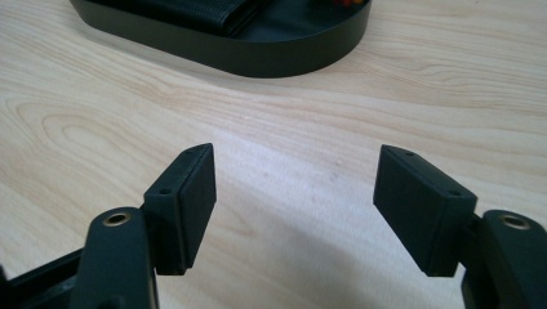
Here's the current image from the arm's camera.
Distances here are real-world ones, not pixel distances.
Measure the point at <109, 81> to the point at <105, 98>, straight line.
Around 1.8 centimeters

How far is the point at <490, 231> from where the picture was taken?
Around 6.2 centimeters

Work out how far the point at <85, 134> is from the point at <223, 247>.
Around 12.6 centimeters

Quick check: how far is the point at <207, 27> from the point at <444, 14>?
Around 19.2 centimeters

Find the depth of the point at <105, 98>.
Around 20.2 centimeters

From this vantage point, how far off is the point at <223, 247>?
Around 13.6 centimeters

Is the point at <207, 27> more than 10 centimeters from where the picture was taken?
Yes

